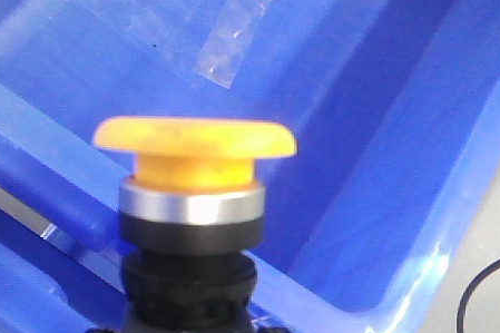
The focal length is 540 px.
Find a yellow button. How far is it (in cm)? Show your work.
Location: (186, 154)
Edges: (193, 192), (195, 118)
Size in the image = sqrt((195 - 193)^2 + (192 - 118)^2) = 74 px
Actual size: about 1.3 cm
Depth = focal length * actual size / size in the image = 540 * 1.3 / 74 = 9.5 cm
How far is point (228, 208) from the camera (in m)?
0.10
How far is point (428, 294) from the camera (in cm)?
20.0
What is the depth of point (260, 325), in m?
0.21
